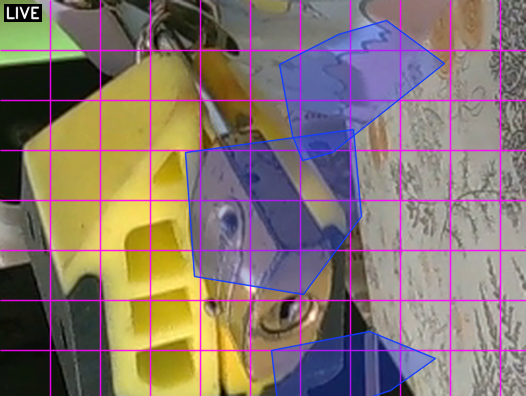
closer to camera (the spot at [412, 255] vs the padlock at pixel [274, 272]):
the padlock at pixel [274, 272]
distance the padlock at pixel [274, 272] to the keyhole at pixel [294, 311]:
0.4in
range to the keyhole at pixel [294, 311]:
4.4in
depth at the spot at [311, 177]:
5.2in
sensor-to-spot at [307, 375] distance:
6.0in
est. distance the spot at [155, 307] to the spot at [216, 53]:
1.8in
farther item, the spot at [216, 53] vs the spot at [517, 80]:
the spot at [517, 80]
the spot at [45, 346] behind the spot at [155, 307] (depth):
1.7in
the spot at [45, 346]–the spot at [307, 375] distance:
2.5in
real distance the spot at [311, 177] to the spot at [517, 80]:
4.1in
